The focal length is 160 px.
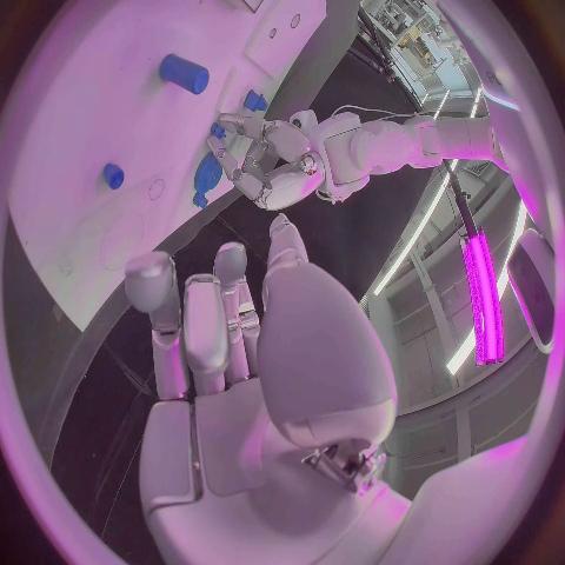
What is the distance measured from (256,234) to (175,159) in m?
0.73

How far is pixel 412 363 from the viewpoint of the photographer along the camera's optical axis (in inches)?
71.55

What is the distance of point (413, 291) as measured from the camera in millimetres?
2164

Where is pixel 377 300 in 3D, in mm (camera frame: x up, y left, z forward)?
(-237, -1579, 2225)

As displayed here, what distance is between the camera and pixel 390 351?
1.82 metres

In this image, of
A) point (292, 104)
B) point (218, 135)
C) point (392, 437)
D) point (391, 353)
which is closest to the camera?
point (218, 135)

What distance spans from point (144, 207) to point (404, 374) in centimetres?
295.8

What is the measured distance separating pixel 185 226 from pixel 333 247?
946 millimetres

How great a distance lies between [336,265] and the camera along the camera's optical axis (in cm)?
110.1

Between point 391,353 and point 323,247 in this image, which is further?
point 391,353

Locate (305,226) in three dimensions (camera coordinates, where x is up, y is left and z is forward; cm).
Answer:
(27.7, -17.5, 96.3)

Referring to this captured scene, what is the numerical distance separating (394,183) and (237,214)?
924 mm

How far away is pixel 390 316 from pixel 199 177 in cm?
299.2

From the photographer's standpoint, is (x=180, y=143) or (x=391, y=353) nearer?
(x=180, y=143)

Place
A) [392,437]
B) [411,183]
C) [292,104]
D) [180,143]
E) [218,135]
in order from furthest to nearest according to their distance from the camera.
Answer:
[392,437], [411,183], [292,104], [218,135], [180,143]

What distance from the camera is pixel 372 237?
3.074 ft

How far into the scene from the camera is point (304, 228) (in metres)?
0.97

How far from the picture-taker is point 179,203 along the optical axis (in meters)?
0.21

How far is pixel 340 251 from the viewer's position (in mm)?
1035

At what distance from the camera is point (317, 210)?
0.90m

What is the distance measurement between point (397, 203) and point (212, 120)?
1049 mm

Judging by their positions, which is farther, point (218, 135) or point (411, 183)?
point (411, 183)

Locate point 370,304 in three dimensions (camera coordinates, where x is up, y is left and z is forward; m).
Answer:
(-0.251, -1.308, 2.016)
